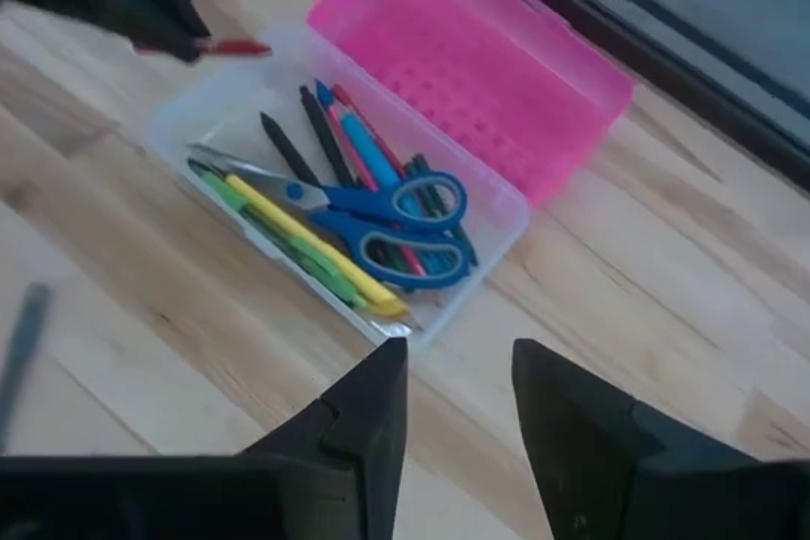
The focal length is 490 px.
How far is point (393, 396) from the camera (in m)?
0.08
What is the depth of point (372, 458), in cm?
6.6
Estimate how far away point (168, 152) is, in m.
0.32
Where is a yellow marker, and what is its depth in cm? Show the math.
Pixel: (386, 305)
Edge pixels: (226, 178), (398, 316)
Span in the image = sqrt((398 - 226)**2 + (316 - 178)**2) = 221 px
Physical span ~ 13.8 cm
Distance = focal length * physical span / span in the image = 490 * 13.8 / 221 = 30.6 cm
